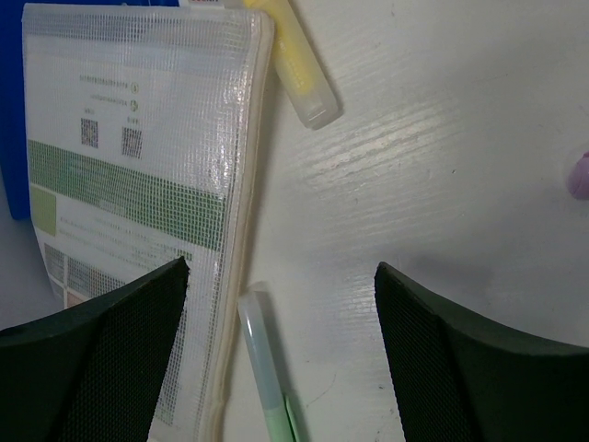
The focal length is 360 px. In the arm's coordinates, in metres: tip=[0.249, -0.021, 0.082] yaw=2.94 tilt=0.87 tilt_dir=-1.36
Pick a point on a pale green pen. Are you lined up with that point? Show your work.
Pale green pen: pixel (277, 409)
Where the gripper would land if lowered vertically: (336, 241)
Offset right in the image: about -0.033 m
Offset up in the image: about -0.109 m
Image right, in the arm's axes = (cos(yaw), sin(yaw)) = (cos(2.94), sin(2.94)) = (-0.980, 0.200)
Image up, in the arm's axes = (-sin(yaw), cos(yaw)) = (-0.200, -0.980)
Move = offset right * image right + offset up * image up = -0.033 * (-0.980, 0.200) + (-0.109) * (-0.200, -0.980) = (0.054, 0.100) m
New position = tip + move = (0.249, -0.021) + (0.054, 0.100) = (0.303, 0.079) m
Distance to move = sqrt(0.054^2 + 0.100^2) = 0.114 m
Lined up (within 0.02 m)? 0.114 >= 0.02, so no
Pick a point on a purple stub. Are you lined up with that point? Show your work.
Purple stub: pixel (577, 183)
Where the gripper would land if lowered vertically: (336, 241)
Offset right in the image: about 0.112 m
Offset up in the image: about 0.036 m
Image right, in the arm's axes = (cos(yaw), sin(yaw)) = (cos(2.94), sin(2.94)) = (-0.980, 0.200)
Image up, in the arm's axes = (-sin(yaw), cos(yaw)) = (-0.200, -0.980)
Move = offset right * image right + offset up * image up = 0.112 * (-0.980, 0.200) + 0.036 * (-0.200, -0.980) = (-0.117, -0.013) m
New position = tip + move = (0.249, -0.021) + (-0.117, -0.013) = (0.132, -0.034) m
Distance to move = sqrt((-0.117)^2 + (-0.013)^2) = 0.118 m
Lined up (within 0.02 m)? 0.118 >= 0.02, so no
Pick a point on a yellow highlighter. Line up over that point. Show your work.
Yellow highlighter: pixel (299, 71)
Where the gripper would land if lowered vertically: (336, 241)
Offset right in the image: about -0.019 m
Offset up in the image: about 0.096 m
Image right, in the arm's axes = (cos(yaw), sin(yaw)) = (cos(2.94), sin(2.94)) = (-0.980, 0.200)
Image up, in the arm's axes = (-sin(yaw), cos(yaw)) = (-0.200, -0.980)
Move = offset right * image right + offset up * image up = -0.019 * (-0.980, 0.200) + 0.096 * (-0.200, -0.980) = (-0.001, -0.098) m
New position = tip + move = (0.249, -0.021) + (-0.001, -0.098) = (0.248, -0.119) m
Distance to move = sqrt((-0.001)^2 + (-0.098)^2) = 0.098 m
Lined up already (within 0.02 m)? 0.098 >= 0.02, so no
